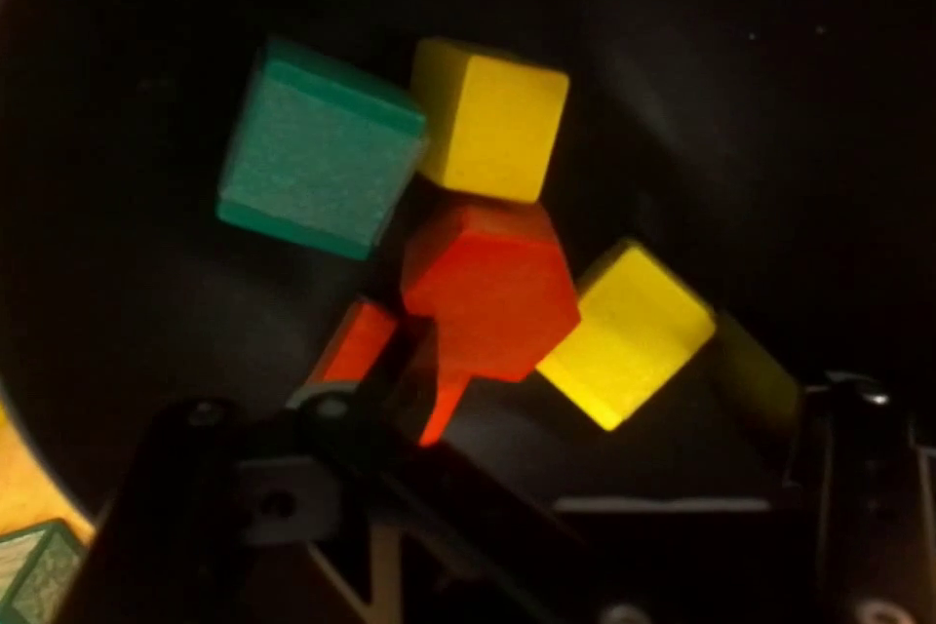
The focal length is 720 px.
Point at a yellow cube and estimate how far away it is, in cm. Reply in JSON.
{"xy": [506, 126], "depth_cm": 14.3}
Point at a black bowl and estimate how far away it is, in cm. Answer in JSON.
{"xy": [819, 156], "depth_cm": 14.7}
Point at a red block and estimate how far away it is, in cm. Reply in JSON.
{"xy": [498, 296], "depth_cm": 15.0}
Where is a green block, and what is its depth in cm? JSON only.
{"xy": [318, 164], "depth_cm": 13.4}
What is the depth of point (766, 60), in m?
0.145
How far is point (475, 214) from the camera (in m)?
0.146
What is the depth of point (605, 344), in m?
0.164
